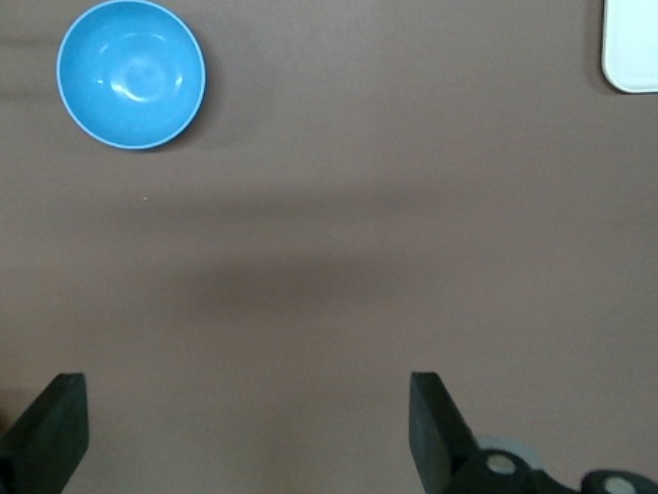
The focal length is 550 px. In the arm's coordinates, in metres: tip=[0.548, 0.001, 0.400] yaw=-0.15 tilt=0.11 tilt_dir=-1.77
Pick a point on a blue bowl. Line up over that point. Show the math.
Blue bowl: at (130, 64)
Where the gripper would land: (276, 160)
Gap right in the image ≈ -0.138 m
Gap up in the image ≈ 0.099 m
Image right, in the arm's axes = (cos(yaw), sin(yaw)) = (cos(-0.15), sin(-0.15)) = (0.989, -0.149)
Image up, in the arm's axes = (-sin(yaw), cos(yaw)) = (0.149, 0.989)
Move = gap right × image right + gap up × image up = -0.138 × (0.989, -0.149) + 0.099 × (0.149, 0.989) = (-0.122, 0.118) m
Target = tip + move = (0.548, 0.001) + (-0.122, 0.118) = (0.426, 0.119) m
Distance to move = √((-0.122)² + 0.118²) = 0.170 m
Lined up already (within 0.02 m)? 0.170 ≥ 0.02, so no
